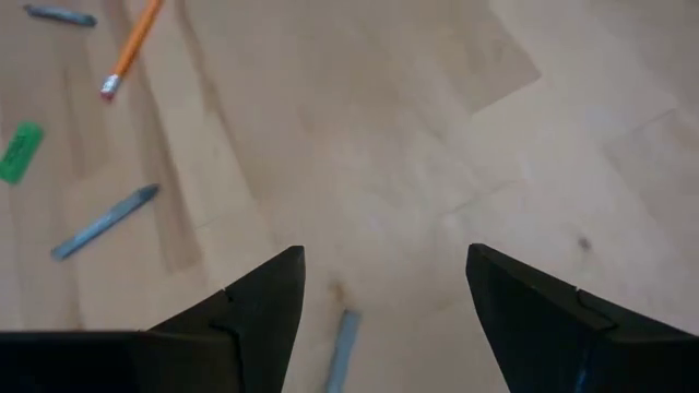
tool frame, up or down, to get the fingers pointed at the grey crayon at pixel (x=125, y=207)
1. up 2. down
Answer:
2
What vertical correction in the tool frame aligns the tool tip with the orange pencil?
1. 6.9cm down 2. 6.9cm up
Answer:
2
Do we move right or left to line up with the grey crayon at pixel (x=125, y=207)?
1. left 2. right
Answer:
1
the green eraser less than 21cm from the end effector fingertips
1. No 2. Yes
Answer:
1
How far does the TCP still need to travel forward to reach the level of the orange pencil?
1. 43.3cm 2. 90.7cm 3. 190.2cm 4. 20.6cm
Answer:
4
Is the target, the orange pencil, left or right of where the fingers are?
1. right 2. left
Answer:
2
